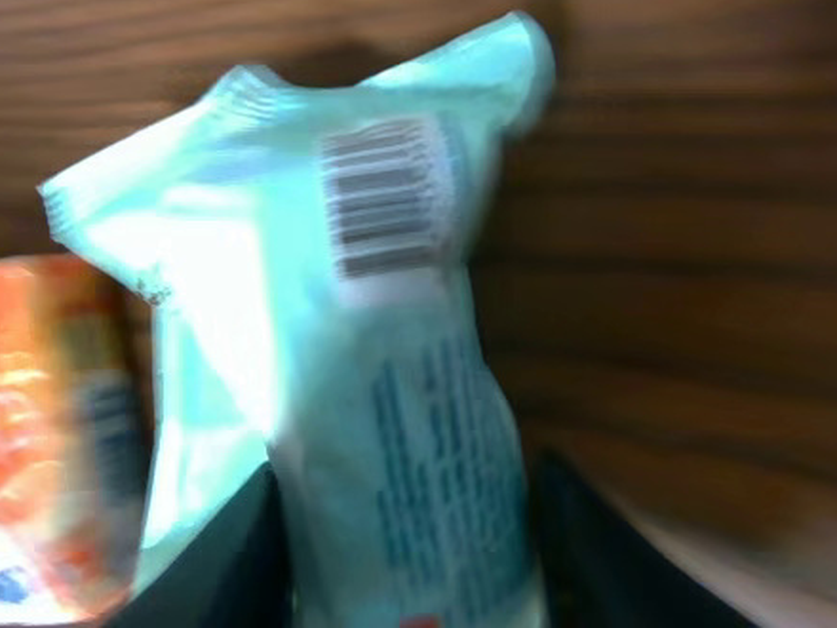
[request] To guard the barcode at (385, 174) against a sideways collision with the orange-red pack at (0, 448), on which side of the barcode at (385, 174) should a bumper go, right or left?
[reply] left
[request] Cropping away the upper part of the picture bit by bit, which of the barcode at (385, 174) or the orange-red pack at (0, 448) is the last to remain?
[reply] the orange-red pack
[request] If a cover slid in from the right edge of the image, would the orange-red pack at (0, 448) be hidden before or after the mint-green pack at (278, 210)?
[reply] after
